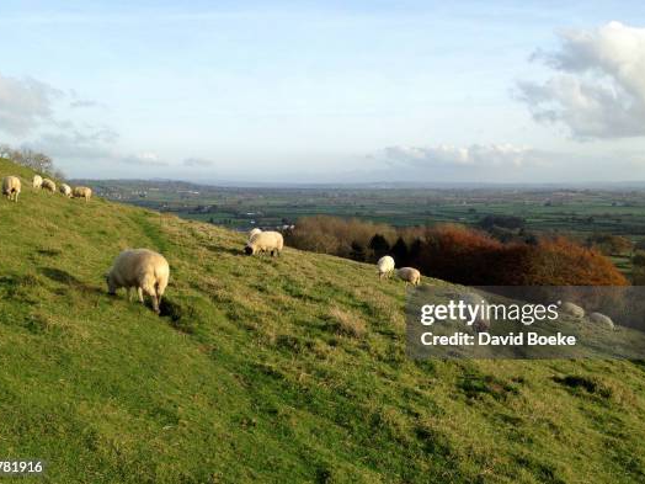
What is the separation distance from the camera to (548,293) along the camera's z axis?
53.6 meters

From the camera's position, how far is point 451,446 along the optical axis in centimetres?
1326

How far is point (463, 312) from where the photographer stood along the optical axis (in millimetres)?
26847

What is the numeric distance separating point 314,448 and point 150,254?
903 centimetres

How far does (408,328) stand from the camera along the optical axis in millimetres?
21991

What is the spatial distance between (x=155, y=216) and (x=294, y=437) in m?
32.0

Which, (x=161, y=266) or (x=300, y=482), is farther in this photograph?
(x=161, y=266)

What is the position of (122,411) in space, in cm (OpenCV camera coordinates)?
(-437, 372, 1153)

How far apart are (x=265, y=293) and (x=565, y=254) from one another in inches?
1905

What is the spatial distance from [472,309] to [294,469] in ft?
58.4

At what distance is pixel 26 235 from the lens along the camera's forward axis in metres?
22.5

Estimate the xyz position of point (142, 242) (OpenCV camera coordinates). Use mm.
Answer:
(-10144, 5, 29673)

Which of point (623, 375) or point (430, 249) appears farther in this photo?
point (430, 249)

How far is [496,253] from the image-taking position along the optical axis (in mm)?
67016

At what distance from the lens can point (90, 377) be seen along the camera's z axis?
12575 mm

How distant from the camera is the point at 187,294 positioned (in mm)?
20044

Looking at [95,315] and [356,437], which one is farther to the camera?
[95,315]

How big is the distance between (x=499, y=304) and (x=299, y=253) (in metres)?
14.7

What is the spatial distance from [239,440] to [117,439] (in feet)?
8.86

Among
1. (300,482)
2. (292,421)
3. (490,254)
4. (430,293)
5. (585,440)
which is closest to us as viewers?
(300,482)

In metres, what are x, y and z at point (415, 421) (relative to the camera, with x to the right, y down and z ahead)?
(2.56, 4.95, 14.27)

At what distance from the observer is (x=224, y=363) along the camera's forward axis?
51.2 ft

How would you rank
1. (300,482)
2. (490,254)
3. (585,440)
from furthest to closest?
(490,254) > (585,440) > (300,482)
